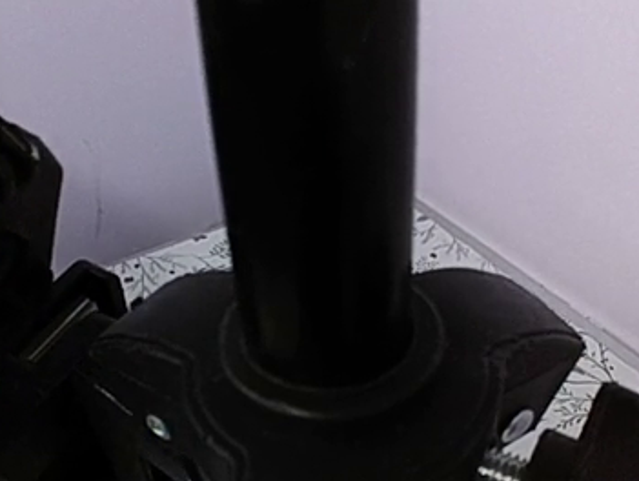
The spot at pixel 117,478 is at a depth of 14.8 cm.
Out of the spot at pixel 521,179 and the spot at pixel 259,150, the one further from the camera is the spot at pixel 521,179.
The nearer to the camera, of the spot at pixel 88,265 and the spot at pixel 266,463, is the spot at pixel 266,463.
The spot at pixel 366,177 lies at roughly 7.6 cm from the camera.
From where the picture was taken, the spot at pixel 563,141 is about 54.6 cm away.
